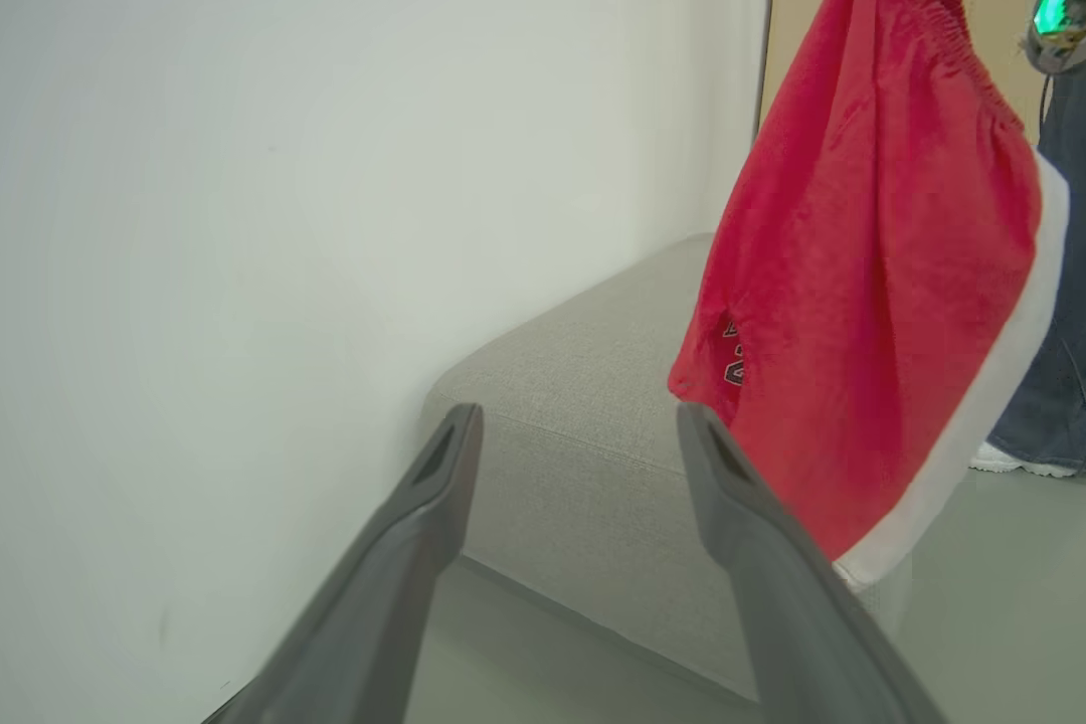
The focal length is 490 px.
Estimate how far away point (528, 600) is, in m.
0.600
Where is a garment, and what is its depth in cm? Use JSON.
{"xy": [871, 301], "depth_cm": 25.1}
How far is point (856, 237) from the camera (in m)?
0.251
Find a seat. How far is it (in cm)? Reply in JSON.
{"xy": [590, 351], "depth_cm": 58.9}
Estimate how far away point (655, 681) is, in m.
0.570
